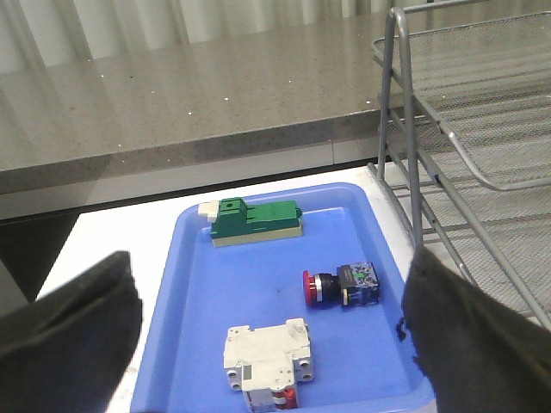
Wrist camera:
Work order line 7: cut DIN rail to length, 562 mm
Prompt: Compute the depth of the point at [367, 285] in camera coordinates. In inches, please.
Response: 16.9

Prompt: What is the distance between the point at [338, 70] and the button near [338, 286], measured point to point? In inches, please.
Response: 19.2

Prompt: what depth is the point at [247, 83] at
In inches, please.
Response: 32.0

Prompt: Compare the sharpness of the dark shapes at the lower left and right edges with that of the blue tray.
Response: The dark shapes at the edges are blurry, while the blue tray is fairly sharp.

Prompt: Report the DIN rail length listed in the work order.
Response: The DIN rail length listed is 562 mm.

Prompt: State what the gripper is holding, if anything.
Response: The gripper does not appear to be holding anything.

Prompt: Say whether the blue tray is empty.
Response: No, there are parts lying in the blue tray.

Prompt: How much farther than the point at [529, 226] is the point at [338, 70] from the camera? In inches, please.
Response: 11.7

